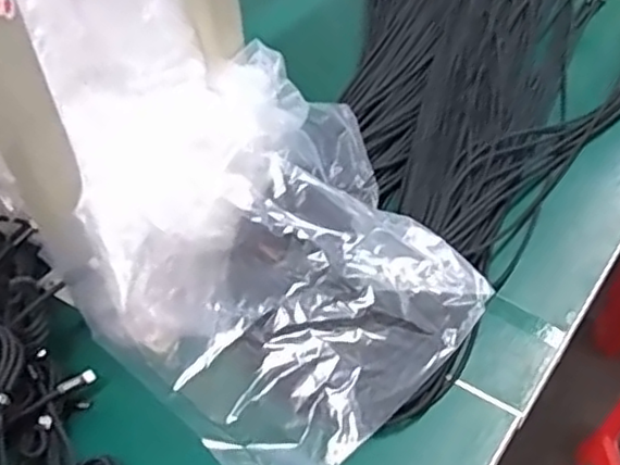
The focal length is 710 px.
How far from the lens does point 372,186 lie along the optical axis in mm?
645

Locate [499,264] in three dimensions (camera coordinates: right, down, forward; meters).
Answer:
(0.169, 0.028, 0.613)

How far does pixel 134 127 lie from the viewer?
52.8cm

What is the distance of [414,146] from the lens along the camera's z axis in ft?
2.261

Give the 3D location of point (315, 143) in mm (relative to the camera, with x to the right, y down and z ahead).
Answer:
(8, -73, 613)

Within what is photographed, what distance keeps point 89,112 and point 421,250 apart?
253mm

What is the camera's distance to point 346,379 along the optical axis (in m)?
0.500

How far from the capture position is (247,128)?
54.8 centimetres

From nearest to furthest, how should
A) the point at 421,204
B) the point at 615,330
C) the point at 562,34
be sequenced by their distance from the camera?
the point at 421,204
the point at 562,34
the point at 615,330

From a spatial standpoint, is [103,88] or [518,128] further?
[518,128]

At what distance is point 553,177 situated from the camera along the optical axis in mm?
681

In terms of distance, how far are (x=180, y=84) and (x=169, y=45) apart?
1.40 inches

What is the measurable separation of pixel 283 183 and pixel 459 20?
397mm

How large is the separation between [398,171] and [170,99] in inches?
9.15

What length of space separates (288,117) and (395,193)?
131 millimetres

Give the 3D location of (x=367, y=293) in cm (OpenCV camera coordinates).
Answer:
(4.3, 4.5, 51.4)

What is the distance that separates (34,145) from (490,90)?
44.3cm

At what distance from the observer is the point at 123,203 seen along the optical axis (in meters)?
0.512

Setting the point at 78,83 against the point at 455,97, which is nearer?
the point at 78,83

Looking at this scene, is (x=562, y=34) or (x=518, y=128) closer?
(x=518, y=128)

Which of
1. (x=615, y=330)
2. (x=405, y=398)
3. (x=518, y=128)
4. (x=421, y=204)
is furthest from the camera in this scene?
(x=615, y=330)

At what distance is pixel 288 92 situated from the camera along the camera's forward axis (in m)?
0.612

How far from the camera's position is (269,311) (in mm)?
509
